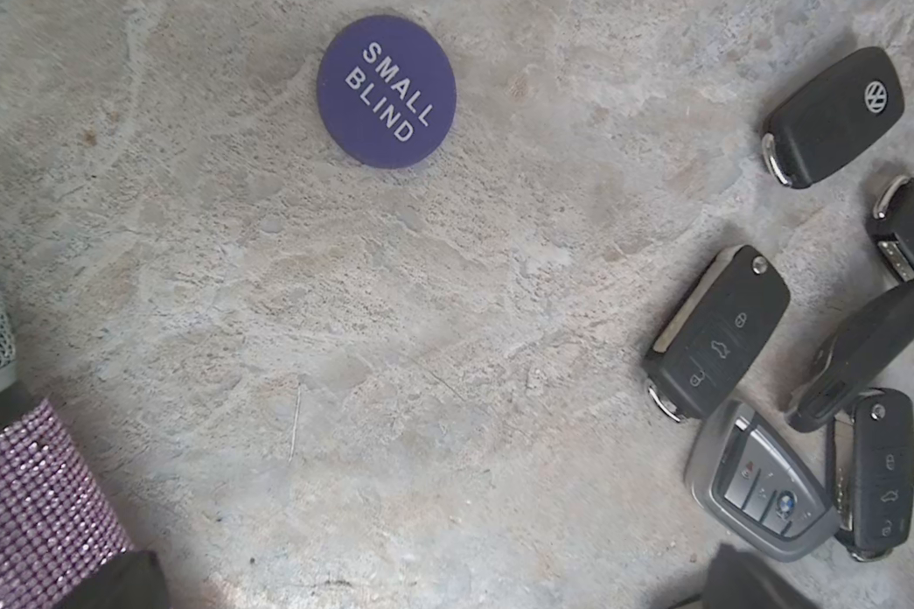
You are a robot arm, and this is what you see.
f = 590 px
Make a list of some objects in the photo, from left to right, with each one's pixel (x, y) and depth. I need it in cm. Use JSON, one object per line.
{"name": "purple round button", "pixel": [387, 88], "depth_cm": 19.4}
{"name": "black car key", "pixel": [718, 331], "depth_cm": 21.7}
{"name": "black car key", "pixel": [738, 468], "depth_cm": 22.5}
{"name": "silver car key fob", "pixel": [841, 112], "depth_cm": 23.2}

